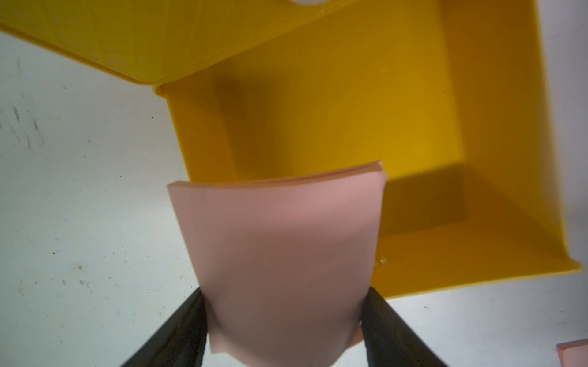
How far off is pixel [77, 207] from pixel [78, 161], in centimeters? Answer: About 4.4 cm.
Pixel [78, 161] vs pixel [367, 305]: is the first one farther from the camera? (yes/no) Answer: yes
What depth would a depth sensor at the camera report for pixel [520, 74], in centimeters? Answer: 10.5 cm from the camera.
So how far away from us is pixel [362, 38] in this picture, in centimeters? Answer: The camera is 15.8 cm from pixel [362, 38].
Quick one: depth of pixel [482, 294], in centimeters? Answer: Roughly 16.5 cm from the viewpoint.
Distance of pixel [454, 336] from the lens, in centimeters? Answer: Approximately 17.1 cm.
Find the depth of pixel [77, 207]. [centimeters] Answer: Roughly 21.0 cm from the viewpoint.
